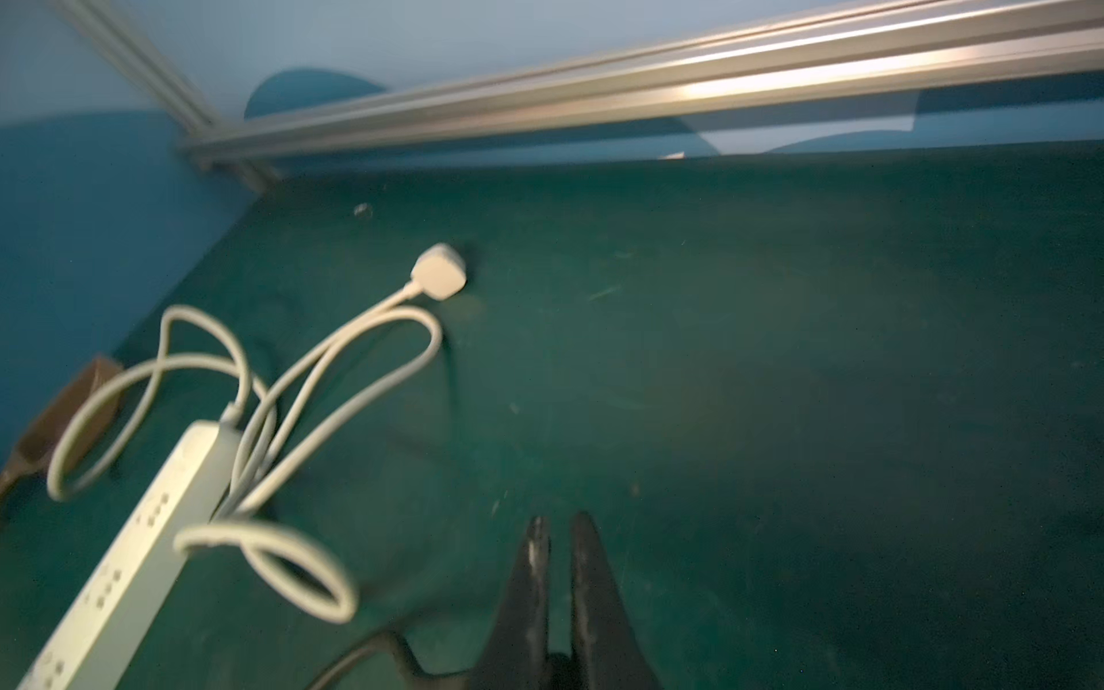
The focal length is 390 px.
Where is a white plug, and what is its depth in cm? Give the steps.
Position in the image: (439, 274)
Endpoints: (421, 288), (459, 256)
Span in the image = √((459 - 421)² + (288 - 256)²) = 50 px
Physical span ≈ 4.0 cm
Depth = focal length × physical span / span in the image = 390 × 4.0 / 50 = 31.2 cm
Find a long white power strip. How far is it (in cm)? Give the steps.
Position in the image: (109, 593)
Endpoints: (109, 548), (170, 588)
Span in the image = √((170 - 109)² + (588 - 548)²) = 73 px
Physical span ≈ 4.7 cm
Depth = focal length × physical span / span in the image = 390 × 4.7 / 73 = 25.1 cm
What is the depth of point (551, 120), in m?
0.280
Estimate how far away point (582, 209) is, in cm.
31.5
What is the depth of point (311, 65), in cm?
41.2
